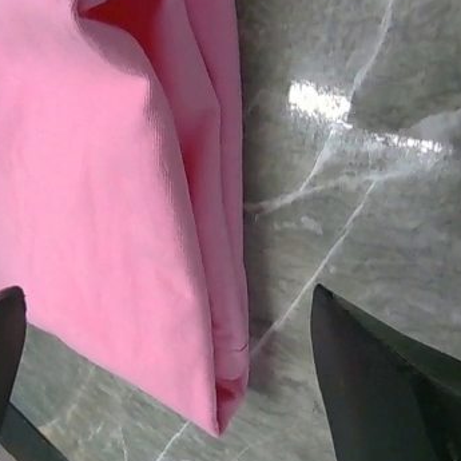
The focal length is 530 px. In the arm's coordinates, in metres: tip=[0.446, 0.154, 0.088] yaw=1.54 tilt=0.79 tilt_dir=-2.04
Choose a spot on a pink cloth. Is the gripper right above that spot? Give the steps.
Pink cloth: at (64, 80)
Where the gripper would land: (302, 207)
Gap right in the image ≈ -0.084 m
Gap up in the image ≈ 0.038 m
Image right, in the arm's axes = (cos(yaw), sin(yaw)) = (cos(1.54), sin(1.54)) = (0.031, 1.000)
Image up, in the arm's axes = (-sin(yaw), cos(yaw)) = (-1.000, 0.031)
Move = gap right * image right + gap up * image up = -0.084 * (0.031, 1.000) + 0.038 * (-1.000, 0.031) = (-0.041, -0.083) m
New position = tip + move = (0.446, 0.154) + (-0.041, -0.083) = (0.405, 0.071) m
Distance to move = sqrt((-0.041)^2 + (-0.083)^2) = 0.093 m
Lined up (within 0.02 m)? 0.093 >= 0.02, so no
